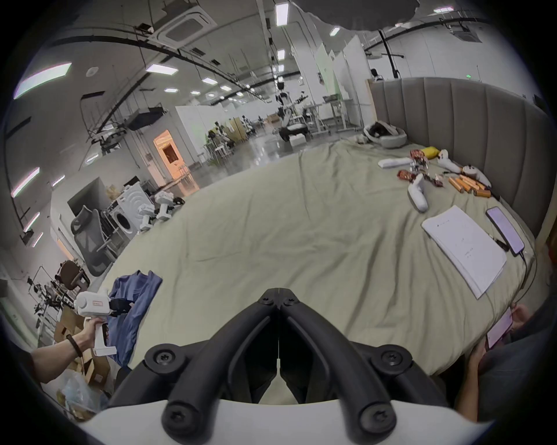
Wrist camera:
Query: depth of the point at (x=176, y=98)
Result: about 4.98 m
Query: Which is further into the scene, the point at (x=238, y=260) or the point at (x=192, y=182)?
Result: the point at (x=192, y=182)
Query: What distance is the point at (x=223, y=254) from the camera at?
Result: about 0.47 m
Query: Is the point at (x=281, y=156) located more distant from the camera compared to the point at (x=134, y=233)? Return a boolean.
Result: true
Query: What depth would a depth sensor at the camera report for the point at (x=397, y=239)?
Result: about 0.31 m
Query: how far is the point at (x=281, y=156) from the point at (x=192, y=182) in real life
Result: about 3.01 m
